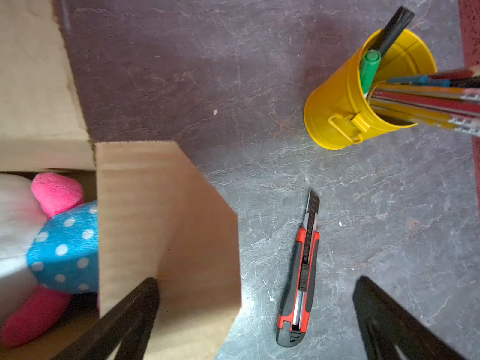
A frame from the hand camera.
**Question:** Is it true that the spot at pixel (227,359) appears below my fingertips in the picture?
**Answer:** Yes

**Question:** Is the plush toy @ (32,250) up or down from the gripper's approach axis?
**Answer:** Down

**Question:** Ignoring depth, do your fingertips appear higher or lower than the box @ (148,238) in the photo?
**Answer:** Lower

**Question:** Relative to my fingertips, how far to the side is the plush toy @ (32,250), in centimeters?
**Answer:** Left: 17.1 cm

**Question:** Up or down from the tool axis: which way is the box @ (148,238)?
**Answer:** Up

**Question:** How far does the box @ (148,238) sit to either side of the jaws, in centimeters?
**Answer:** Left: 4.8 cm

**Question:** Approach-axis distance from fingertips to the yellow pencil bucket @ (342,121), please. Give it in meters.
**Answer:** Around 0.159 m

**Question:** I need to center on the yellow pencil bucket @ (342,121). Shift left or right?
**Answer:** Right

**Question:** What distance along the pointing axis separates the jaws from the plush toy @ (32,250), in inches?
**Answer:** Around 2.2 in

